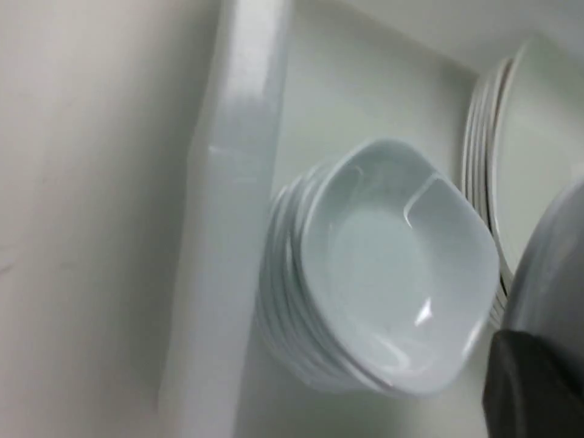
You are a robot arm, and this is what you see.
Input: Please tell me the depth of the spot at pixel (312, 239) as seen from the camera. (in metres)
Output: Approximately 0.262 metres.
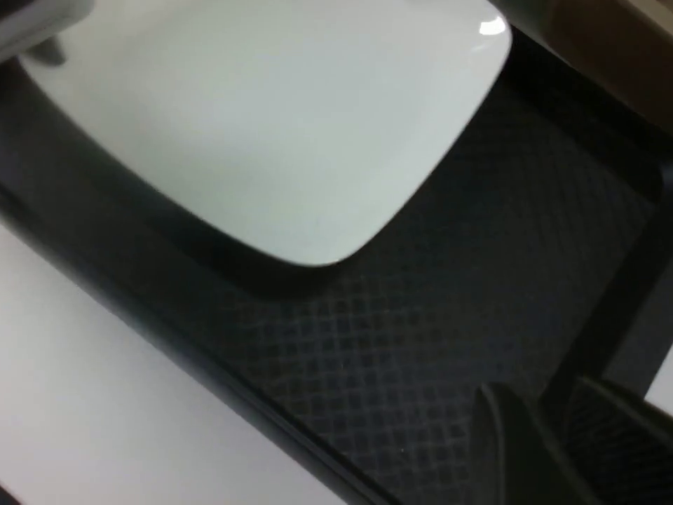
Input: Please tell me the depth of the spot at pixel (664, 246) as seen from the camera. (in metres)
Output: Approximately 0.391 metres.
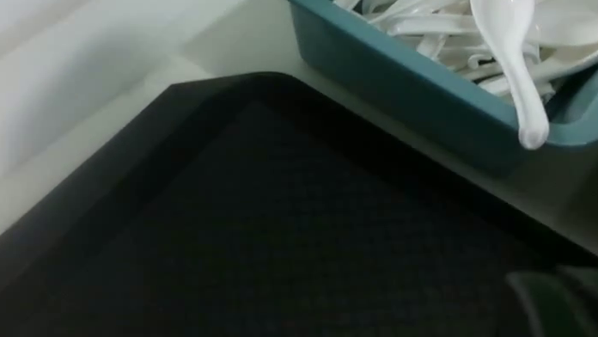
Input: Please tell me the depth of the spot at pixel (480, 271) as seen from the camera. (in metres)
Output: Approximately 0.463 metres.
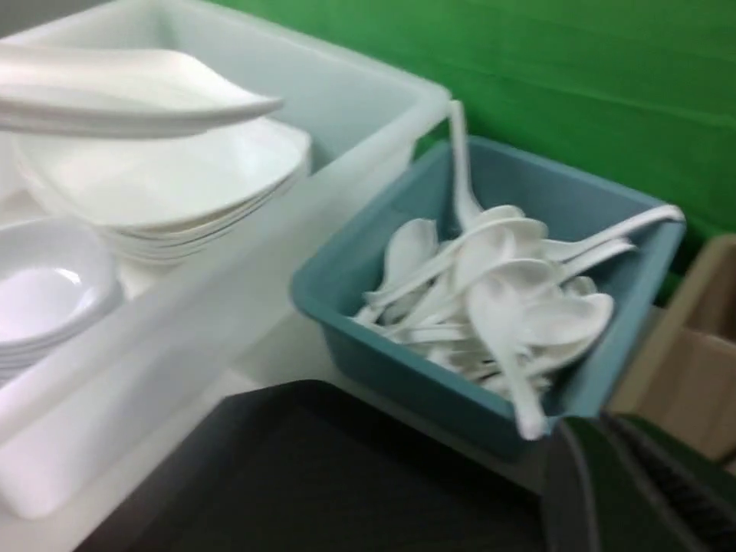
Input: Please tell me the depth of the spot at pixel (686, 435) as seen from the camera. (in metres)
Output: Approximately 0.545 metres.
